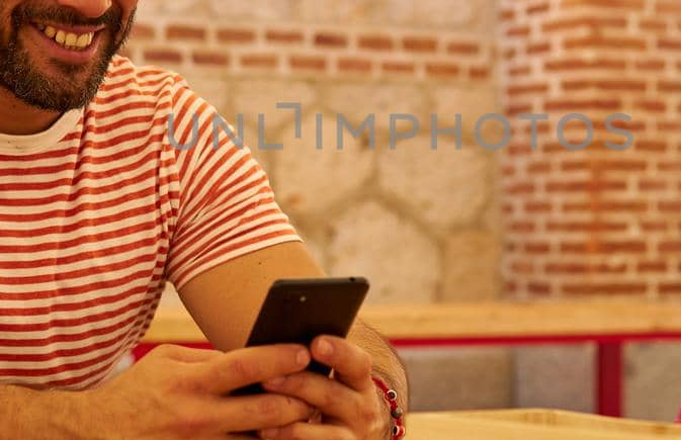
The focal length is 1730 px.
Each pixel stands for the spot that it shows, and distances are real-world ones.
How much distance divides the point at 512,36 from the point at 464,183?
516 millimetres

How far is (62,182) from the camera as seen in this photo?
1.88 m

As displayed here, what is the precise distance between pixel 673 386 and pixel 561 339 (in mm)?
1524

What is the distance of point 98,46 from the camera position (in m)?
1.89

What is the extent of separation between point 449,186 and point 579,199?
431 millimetres

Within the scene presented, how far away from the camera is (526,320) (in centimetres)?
430

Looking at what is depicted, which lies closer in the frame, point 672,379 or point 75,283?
point 75,283

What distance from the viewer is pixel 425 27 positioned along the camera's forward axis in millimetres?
5570

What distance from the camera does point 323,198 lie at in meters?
5.38

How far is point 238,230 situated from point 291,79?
3.39 meters

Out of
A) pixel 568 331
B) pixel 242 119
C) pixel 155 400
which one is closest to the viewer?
pixel 155 400

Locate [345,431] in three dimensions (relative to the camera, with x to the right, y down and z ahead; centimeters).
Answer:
(0, 18, 146)

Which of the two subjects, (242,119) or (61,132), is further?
(242,119)

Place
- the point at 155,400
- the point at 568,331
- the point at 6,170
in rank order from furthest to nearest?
the point at 568,331, the point at 6,170, the point at 155,400

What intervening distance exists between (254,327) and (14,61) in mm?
580

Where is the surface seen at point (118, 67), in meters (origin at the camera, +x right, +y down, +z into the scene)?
(-0.27, -0.18, 2.07)

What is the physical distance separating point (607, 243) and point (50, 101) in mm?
3831

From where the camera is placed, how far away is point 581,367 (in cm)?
561

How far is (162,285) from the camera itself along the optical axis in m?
2.07

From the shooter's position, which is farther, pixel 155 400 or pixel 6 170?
pixel 6 170

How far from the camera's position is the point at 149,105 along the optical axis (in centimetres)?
201

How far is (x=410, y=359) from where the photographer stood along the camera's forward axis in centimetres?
550

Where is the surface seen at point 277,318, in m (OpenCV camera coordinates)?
(-0.05, 0.08, 1.41)
